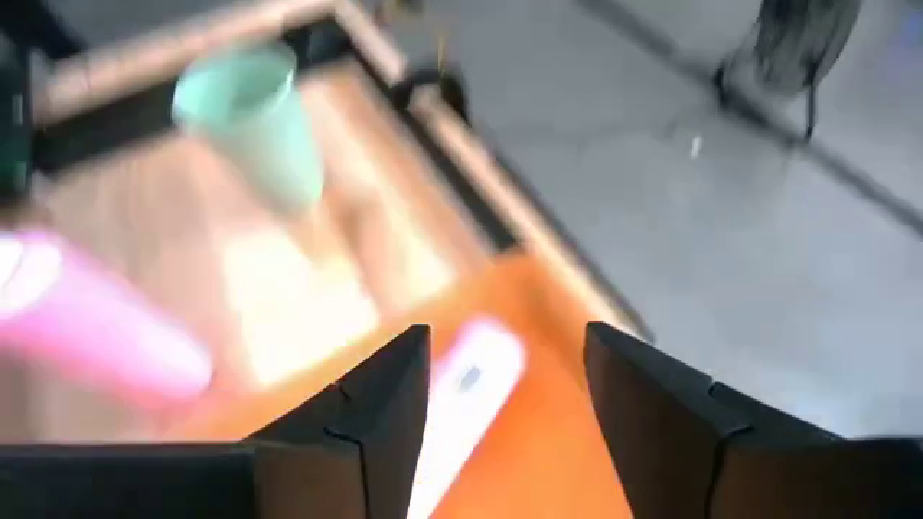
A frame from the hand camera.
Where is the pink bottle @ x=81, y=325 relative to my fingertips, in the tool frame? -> left 19.0 cm, down 4.7 cm, forward 9.3 cm
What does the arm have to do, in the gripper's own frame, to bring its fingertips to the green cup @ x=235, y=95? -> left 18.4 cm, up 4.9 cm, forward 26.7 cm
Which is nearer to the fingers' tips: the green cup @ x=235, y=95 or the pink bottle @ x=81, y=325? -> pink bottle
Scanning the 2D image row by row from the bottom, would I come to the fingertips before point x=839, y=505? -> no
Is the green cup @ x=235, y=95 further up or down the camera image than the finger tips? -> up
